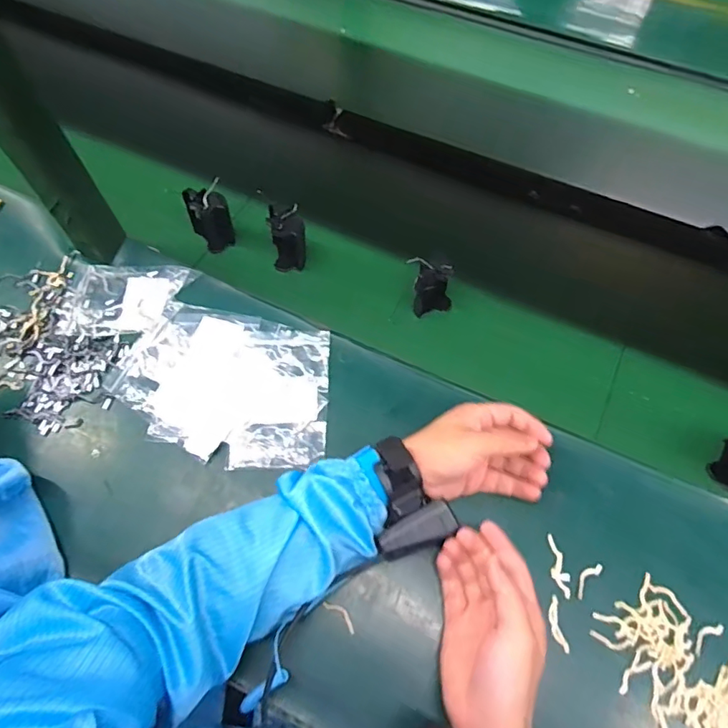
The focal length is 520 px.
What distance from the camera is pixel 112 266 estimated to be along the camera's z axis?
62.2 centimetres

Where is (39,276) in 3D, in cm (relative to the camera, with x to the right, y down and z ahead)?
(-38.4, -10.3, 61.4)

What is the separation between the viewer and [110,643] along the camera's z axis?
34.8 centimetres

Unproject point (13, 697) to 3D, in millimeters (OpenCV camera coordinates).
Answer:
(-200, 190, 296)

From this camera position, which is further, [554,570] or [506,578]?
[554,570]

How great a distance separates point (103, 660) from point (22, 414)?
1.031ft

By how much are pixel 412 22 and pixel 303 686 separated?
101.8cm

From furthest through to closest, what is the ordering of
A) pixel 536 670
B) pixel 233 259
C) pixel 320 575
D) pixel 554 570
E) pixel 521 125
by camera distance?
pixel 521 125
pixel 233 259
pixel 554 570
pixel 320 575
pixel 536 670

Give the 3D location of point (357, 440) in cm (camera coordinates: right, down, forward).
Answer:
(-0.6, 8.0, 54.4)

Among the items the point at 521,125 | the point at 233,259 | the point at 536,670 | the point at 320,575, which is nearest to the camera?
the point at 536,670

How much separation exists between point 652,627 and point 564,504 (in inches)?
4.78

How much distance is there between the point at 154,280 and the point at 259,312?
13.0 centimetres

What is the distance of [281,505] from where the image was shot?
0.445 meters

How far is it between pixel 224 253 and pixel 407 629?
0.468 metres

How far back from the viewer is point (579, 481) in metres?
0.507

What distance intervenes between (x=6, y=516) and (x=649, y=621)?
58.4cm

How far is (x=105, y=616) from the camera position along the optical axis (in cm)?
37.5

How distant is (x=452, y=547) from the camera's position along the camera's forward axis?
0.448 metres

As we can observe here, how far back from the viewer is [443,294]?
0.613 m

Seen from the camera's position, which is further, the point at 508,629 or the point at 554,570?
the point at 554,570

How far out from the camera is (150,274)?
60.9 cm

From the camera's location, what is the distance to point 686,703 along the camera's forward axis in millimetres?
429

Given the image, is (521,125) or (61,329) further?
(521,125)
